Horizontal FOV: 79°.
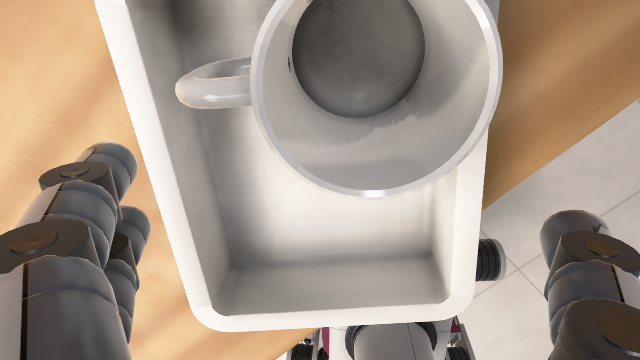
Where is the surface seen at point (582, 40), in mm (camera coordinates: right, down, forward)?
(138, -73, 205)

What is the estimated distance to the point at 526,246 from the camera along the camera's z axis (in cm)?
140.0

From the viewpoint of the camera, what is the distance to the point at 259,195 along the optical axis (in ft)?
0.807

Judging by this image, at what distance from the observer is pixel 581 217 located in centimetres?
12.4

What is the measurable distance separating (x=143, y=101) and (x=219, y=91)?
0.057 metres

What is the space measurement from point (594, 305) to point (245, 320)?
184 mm

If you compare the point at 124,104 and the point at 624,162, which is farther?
the point at 624,162

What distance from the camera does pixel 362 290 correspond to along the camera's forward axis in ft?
0.771

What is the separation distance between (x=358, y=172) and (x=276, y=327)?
125mm

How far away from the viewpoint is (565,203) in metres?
1.322

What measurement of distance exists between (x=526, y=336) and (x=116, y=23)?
1834 millimetres

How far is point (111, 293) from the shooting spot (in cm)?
6.9

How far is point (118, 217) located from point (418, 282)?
0.181 metres

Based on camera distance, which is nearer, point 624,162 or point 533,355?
point 624,162

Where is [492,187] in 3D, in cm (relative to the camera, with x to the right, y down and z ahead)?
(10.7, 0.5, 24.3)

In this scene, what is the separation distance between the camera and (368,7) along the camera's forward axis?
0.629 ft

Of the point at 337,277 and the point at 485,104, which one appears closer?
the point at 485,104

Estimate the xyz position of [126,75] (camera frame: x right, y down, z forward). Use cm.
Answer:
(-8.4, -4.5, 16.9)

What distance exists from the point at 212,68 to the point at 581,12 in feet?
0.611

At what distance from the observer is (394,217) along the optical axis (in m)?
0.250

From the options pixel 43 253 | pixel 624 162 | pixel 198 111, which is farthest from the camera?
pixel 624 162

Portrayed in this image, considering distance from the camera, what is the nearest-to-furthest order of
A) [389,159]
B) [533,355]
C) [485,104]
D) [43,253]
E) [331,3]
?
[43,253]
[485,104]
[389,159]
[331,3]
[533,355]

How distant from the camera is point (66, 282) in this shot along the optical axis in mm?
61
